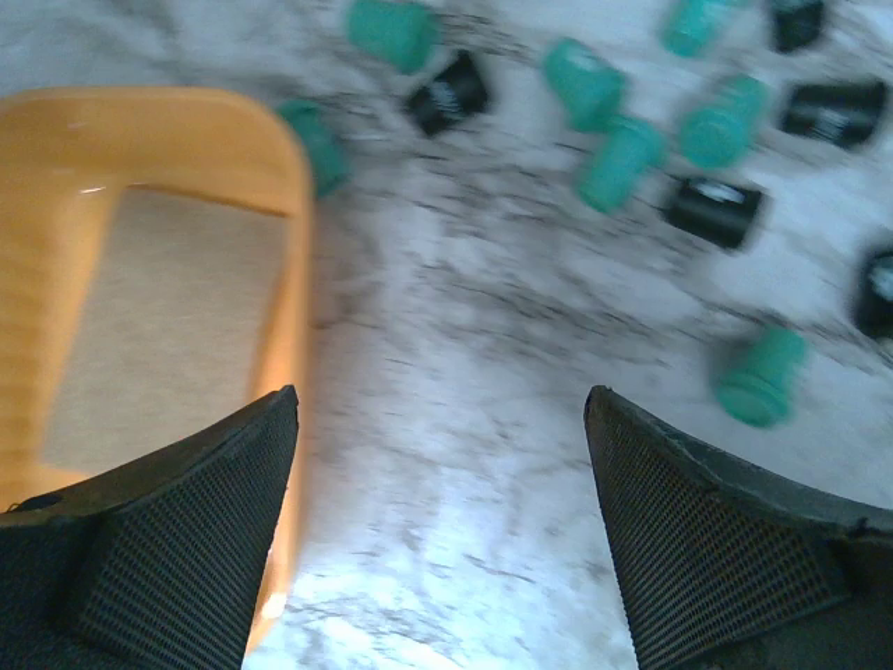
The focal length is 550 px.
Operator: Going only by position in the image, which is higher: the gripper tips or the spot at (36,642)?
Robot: the gripper tips
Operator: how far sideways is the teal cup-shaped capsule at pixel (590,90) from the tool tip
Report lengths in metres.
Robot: 0.075 m to the right
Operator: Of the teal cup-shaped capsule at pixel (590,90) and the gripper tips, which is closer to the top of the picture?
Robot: the teal cup-shaped capsule at pixel (590,90)
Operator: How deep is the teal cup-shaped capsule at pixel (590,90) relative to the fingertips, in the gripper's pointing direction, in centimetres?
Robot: 18.6 cm
